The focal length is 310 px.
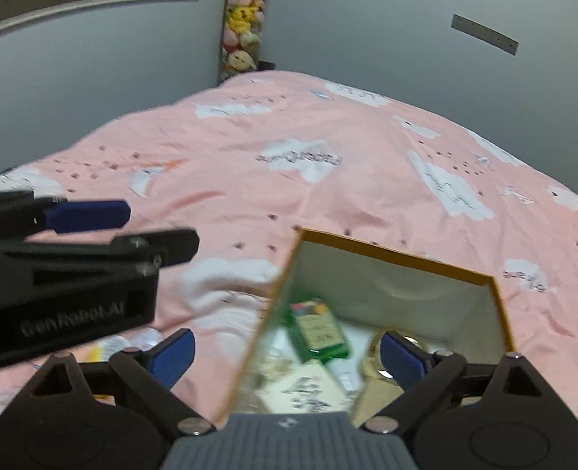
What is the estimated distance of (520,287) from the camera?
1.548ft

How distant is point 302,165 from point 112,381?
1.905 feet

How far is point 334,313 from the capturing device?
0.371m

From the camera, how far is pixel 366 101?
1.092 metres

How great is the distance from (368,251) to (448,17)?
6.515 feet

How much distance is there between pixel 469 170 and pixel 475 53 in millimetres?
1385

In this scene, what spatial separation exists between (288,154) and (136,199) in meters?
0.311

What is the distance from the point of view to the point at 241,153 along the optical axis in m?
0.661

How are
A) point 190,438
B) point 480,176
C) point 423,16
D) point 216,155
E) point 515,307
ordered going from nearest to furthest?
point 190,438 → point 515,307 → point 216,155 → point 480,176 → point 423,16

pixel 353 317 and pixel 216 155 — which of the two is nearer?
pixel 353 317

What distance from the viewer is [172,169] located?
576mm

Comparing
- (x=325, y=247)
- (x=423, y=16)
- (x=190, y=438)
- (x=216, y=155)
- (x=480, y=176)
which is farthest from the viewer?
(x=423, y=16)

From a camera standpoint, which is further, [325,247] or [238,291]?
[238,291]

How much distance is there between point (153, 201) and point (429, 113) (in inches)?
42.62

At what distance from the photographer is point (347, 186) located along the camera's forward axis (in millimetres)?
560

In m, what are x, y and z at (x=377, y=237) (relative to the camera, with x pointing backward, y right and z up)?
(-0.496, 0.140, -0.003)

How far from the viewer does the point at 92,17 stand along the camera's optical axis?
1.021 metres

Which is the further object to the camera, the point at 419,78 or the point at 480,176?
the point at 419,78

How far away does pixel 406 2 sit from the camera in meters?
1.496

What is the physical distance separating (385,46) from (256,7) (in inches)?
34.74

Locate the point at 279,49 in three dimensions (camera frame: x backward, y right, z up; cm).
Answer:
(-201.0, -6.5, 132.7)

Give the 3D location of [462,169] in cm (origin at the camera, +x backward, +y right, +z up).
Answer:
(-75.2, 46.1, 18.3)

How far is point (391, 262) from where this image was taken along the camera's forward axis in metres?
0.317
